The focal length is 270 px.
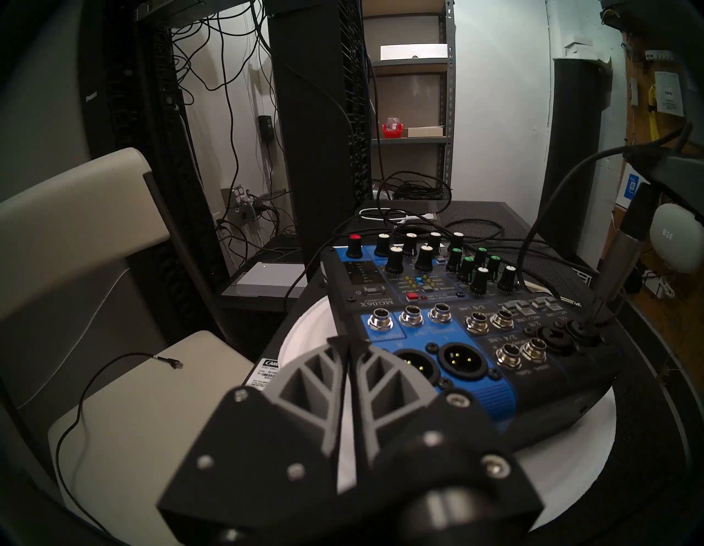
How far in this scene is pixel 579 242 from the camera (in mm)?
1479

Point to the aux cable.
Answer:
(617, 259)

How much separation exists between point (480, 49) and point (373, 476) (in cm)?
197.6

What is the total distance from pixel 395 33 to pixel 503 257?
167.5 cm

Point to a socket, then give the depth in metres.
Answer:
[581,328], 0.127 metres

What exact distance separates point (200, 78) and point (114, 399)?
1.337m

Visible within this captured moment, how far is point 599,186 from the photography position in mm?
1244

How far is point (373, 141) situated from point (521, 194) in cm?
105.5

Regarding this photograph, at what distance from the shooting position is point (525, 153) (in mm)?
1536

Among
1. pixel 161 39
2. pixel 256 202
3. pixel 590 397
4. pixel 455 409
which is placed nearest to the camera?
pixel 455 409

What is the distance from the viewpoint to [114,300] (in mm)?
791

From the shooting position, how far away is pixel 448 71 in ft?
3.959

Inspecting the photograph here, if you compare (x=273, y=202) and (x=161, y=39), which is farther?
(x=273, y=202)

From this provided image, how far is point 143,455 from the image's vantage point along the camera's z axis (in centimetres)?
34.2

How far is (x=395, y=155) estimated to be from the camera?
1703 mm

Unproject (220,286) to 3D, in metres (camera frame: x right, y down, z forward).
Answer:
(-0.565, 0.064, 1.124)

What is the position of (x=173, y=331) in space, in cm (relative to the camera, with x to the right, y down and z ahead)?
(-66.9, 22.9, 94.2)

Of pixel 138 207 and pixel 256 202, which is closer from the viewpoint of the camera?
pixel 138 207

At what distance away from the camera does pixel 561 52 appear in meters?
1.138
